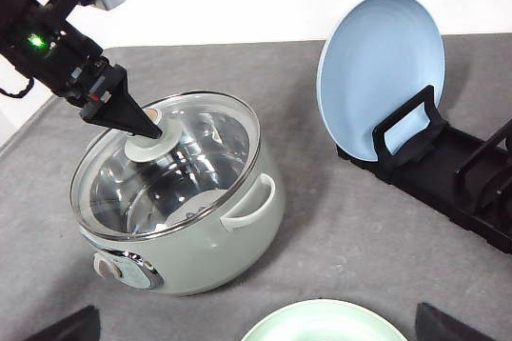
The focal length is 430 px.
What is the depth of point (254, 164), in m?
0.46
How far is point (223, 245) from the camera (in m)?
0.46
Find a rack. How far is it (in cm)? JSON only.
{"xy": [470, 180], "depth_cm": 51.4}
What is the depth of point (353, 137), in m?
0.56
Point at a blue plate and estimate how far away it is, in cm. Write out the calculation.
Location: (384, 53)
Edge pixels: (324, 120), (433, 21)
Apparent span = sqrt((433 - 324)^2 + (120 - 21)^2) = 147 px
True span ≈ 18.6 cm
Depth = focal length * true span / apparent span = 430 * 18.6 / 147 = 54.4 cm
